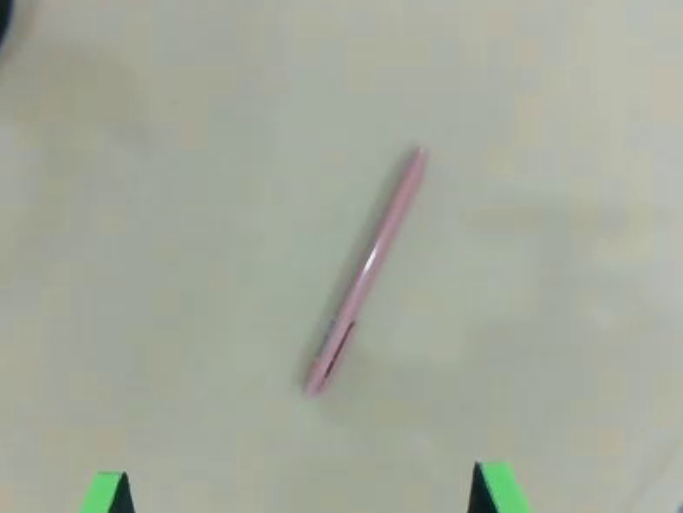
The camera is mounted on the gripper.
Looking through the camera, the surface at x=35, y=272 is about 0.34 m away.
Seen from the camera, the surface at x=525, y=324 lies at a depth of 0.33 m.
The z-distance from the camera to the surface at x=66, y=407 is 0.34 m.
Looking through the camera, the surface at x=305, y=133 is about 0.33 m away.
From the look of it, the surface at x=249, y=145 is 0.33 m from the camera.
The range from the camera to the surface at x=581, y=447 is 0.33 m.
The depth of the surface at x=570, y=7 is 0.31 m.
In the real scene, the surface at x=35, y=272 and the surface at x=581, y=447 are separated by 0.33 m, point to point.
